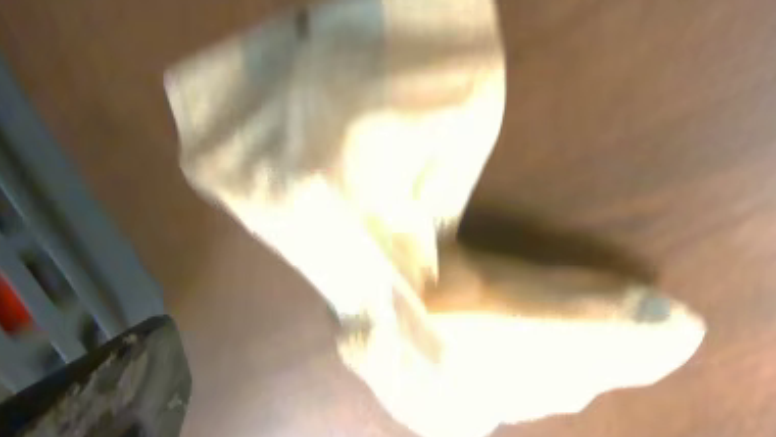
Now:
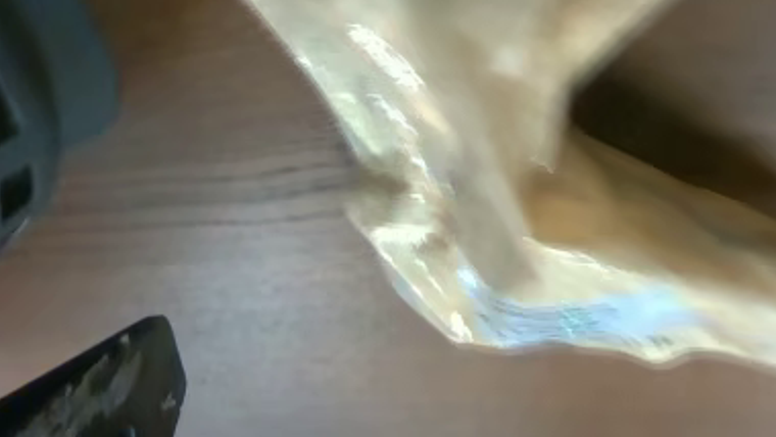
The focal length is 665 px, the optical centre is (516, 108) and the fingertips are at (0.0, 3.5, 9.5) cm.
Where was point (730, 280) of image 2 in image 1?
[571, 322]
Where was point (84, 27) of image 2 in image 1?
[141, 272]
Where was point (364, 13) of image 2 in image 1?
[310, 209]
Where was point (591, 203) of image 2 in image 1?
[467, 291]
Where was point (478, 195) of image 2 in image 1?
[403, 306]
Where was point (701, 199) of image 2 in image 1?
[549, 275]
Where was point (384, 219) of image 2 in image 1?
[362, 347]
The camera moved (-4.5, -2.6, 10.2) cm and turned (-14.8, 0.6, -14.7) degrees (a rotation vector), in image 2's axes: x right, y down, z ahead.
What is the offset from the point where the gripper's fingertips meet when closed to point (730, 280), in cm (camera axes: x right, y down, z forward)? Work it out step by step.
In image 1: (571, 322)
Lens distortion: small
Corrected for the turn = (571, 322) rotated by (14.8, -0.6, 14.7) degrees = (530, 151)
Shift in x = 530 − 730 = -200 px
Pixels from centre = 530 − 516 = 14 px
Depth = (focal length × move right − pixels from centre × move ahead) ÷ shift = (665 × (-4.5) − 14 × 10.2) ÷ (-200) = (-2992.5 − 142.8) ÷ (-200) = -3135.3 ÷ (-200) = 15.7 cm
Right of the camera = (x − centre x) × depth ÷ focal length = (730 − 516) × 15.7 ÷ 665 = 5.1 cm
Down from the camera = (y − centre y) × depth ÷ focal length = (280 − 108) × 15.7 ÷ 665 = 4.1 cm
From the fingertips = (right, down, depth) − fingertips = (5.1, 4.1, 15.7) − (0.0, 3.5, 9.5) = (5.1, 0.6, 6.2) cm
Between the fingers? no
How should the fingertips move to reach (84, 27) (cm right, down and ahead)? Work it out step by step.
In image 1: (141, 272)
Lens distortion: small
Corrected for the turn = (141, 272) rotated by (14.8, -0.6, 14.7) degrees = (129, -1)
Shift in x = 129 − 84 = 45 px
Pixels from centre = 129 − 516 = -387 px
Depth = (focal length × move right − pixels from centre × move ahead) ÷ shift = (665 × (-4.5) − (-387) × 10.2) ÷ 45 = (-2992.5 − (-3947.4)) ÷ 45 = 954.9 ÷ 45 = 21.2 cm
Right of the camera ≈ -13.9 cm
Down from the camera ≈ -2.6 cm
From the fingertips = (right, down, depth) − fingertips = (-13.9, -2.6, 21.2) − (0.0, 3.5, 9.5) = (-13.9, -6.1, 11.7) cm
Between the fingers? no
